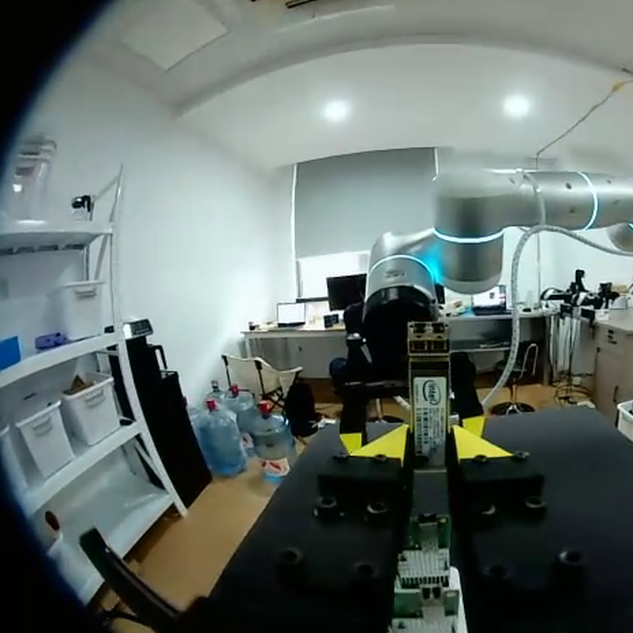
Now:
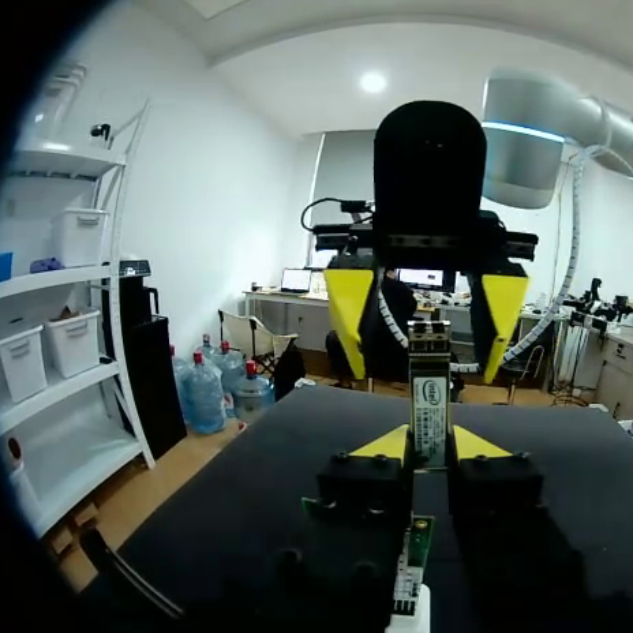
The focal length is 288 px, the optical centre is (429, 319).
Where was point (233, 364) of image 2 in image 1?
[246, 406]
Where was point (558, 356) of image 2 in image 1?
[554, 349]
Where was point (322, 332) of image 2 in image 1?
[324, 360]
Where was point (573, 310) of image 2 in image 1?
[561, 303]
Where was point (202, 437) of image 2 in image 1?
[227, 479]
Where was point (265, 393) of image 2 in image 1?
[282, 430]
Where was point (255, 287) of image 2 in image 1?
[253, 326]
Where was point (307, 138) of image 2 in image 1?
[280, 171]
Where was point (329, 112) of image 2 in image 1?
[298, 144]
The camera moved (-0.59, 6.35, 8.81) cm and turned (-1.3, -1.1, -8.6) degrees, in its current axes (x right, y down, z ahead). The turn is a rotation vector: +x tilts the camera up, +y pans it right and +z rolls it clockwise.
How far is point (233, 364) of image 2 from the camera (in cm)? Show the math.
Same point in image 1: (246, 406)
Lens distortion: too large to triangulate
Estimated depth ≈ 148.5 cm
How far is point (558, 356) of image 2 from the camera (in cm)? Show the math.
Same point in image 1: (554, 349)
Lens distortion: too large to triangulate
Estimated depth ≈ 246.9 cm
